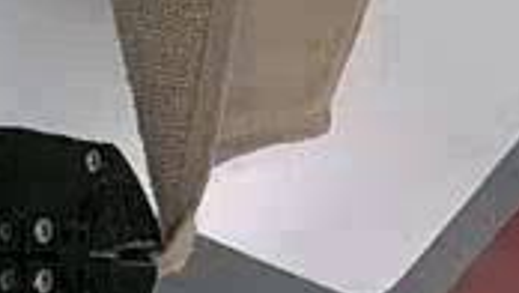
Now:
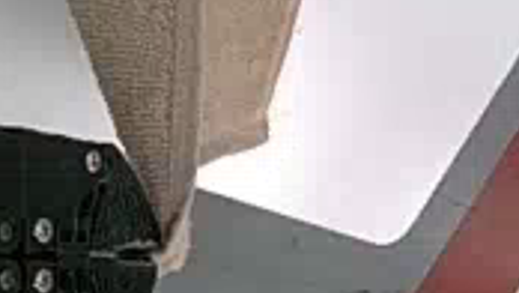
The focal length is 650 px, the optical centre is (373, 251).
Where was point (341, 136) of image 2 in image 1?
[327, 189]
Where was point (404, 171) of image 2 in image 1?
[391, 232]
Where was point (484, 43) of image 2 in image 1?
[491, 114]
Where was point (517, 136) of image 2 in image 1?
out of view
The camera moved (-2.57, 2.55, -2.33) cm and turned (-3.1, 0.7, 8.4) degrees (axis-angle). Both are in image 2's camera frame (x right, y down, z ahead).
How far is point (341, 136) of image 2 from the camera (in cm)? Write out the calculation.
Same point in image 1: (327, 189)
Lens distortion: small
Without the rotation = (327, 189) rotated by (3.1, -0.7, -8.4) degrees = (308, 161)
Shift in x = 308 - 341 = -33 px
Pixels from centre = 308 - 373 = -65 px
Depth = (focal length * move right - pixels from centre * move ahead) / shift = (650 * (-2.57) - (-65) * (-2.33)) / (-33) = (-1670.5 - 151.45) / (-33) = -1821.95 / (-33) = 55.2 cm
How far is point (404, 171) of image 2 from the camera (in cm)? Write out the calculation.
Same point in image 1: (391, 232)
Lens distortion: small
Without the rotation = (391, 232) rotated by (3.1, -0.7, -8.4) degrees = (378, 195)
Shift in x = 378 - 404 = -26 px
Pixels from centre = 378 - 373 = 5 px
Depth = (focal length * move right - pixels from centre * move ahead) / shift = (650 * (-2.57) - 5 * (-2.33)) / (-26) = (-1670.5 - (-11.65)) / (-26) = -1658.85 / (-26) = 63.8 cm
